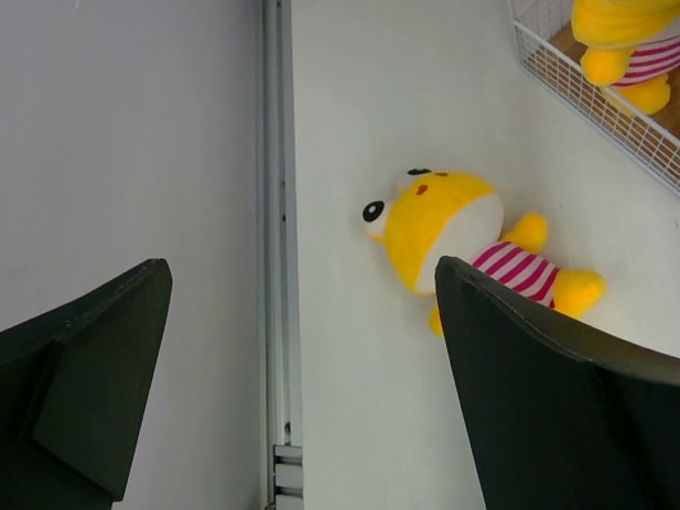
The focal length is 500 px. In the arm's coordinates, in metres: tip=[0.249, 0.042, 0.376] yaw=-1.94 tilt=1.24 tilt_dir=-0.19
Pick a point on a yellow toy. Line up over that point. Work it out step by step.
Yellow toy: at (637, 26)
Spot straight below the gripper: (483, 340)
Gap right in the image ≈ 0.140 m
Gap up in the image ≈ 0.190 m
Image right, in the arm's axes = (cos(yaw), sin(yaw)) = (cos(-1.94), sin(-1.94)) = (-0.361, -0.933)
Image up, in the arm's axes = (-sin(yaw), cos(yaw)) = (0.933, -0.361)
Move = gap right × image right + gap up × image up = 0.140 × (-0.361, -0.933) + 0.190 × (0.933, -0.361) = (0.127, -0.199) m
Target = tip + move = (0.249, 0.042) + (0.127, -0.199) = (0.376, -0.157) m
Distance to move = √(0.127² + (-0.199)²) = 0.236 m
Lined up to begin with (within 0.02 m)? 0.236 ≥ 0.02, so no
